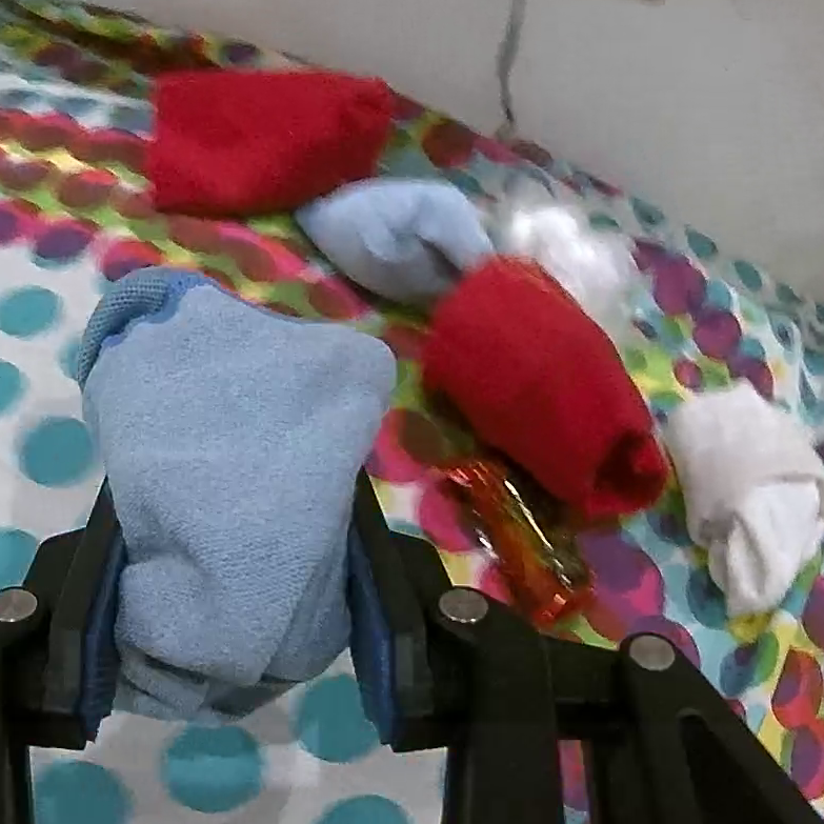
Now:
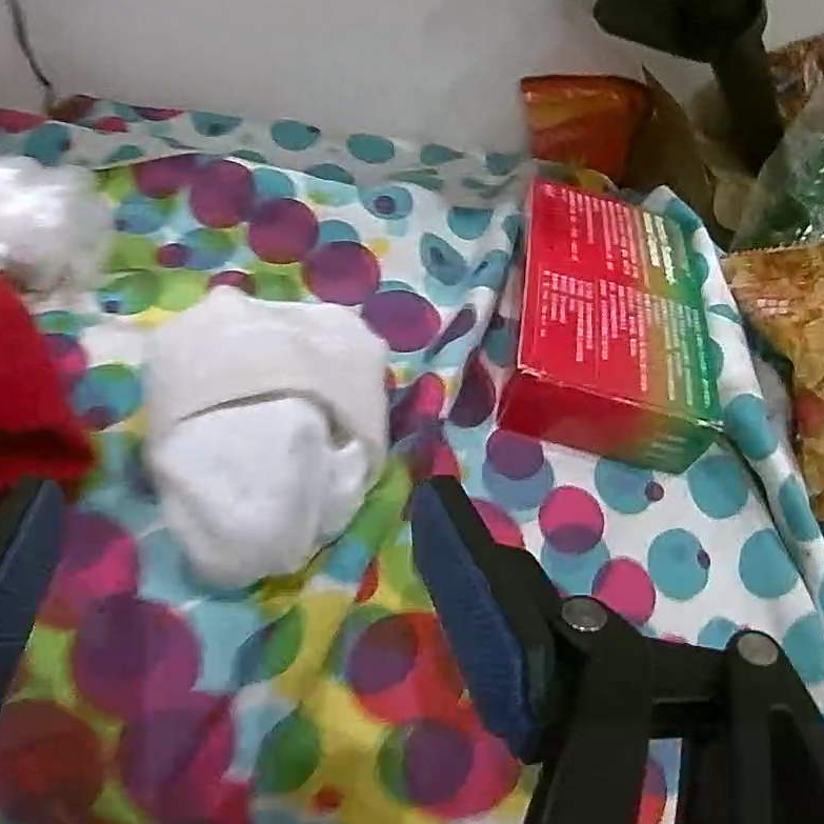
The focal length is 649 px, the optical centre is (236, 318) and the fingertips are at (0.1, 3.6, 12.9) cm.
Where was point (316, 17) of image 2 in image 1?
[745, 152]
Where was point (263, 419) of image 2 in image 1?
[797, 495]
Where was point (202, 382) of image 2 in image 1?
[764, 458]
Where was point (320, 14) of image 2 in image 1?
[749, 151]
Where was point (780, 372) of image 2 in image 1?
out of view
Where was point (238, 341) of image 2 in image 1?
[777, 431]
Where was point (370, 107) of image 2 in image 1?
[748, 236]
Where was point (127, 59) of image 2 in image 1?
[588, 126]
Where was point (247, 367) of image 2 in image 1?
[792, 455]
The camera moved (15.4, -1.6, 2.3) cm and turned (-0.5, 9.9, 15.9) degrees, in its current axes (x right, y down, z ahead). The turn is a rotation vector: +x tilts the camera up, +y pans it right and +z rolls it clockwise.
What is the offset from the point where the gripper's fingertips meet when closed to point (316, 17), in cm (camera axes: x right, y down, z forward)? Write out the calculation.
In image 1: (745, 152)
Lens distortion: too large to triangulate
Estimated depth ~ 27.7 cm
Right of the camera ~ 3.7 cm
Down from the camera ~ -14.0 cm
From the fingertips = (right, down, depth) - fingertips = (3.7, -14.0, 27.7) - (0.1, 3.6, 12.9) = (3.6, -17.6, 14.8) cm
Between the fingers? no
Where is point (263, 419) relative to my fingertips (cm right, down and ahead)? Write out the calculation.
In image 1: (797, 495)
Lens distortion: too large to triangulate
Estimated depth ~ 14.8 cm
Right of the camera = (x - centre x) * depth / focal length = (263 - 236) * 14.8 / 649 = 0.6 cm
Down from the camera = (y - centre y) * depth / focal length = (419 - 318) * 14.8 / 649 = 2.3 cm
From the fingertips = (right, down, depth) - fingertips = (0.6, 2.3, 14.8) - (0.1, 3.6, 12.9) = (0.5, -1.3, 1.9) cm
Between the fingers? no
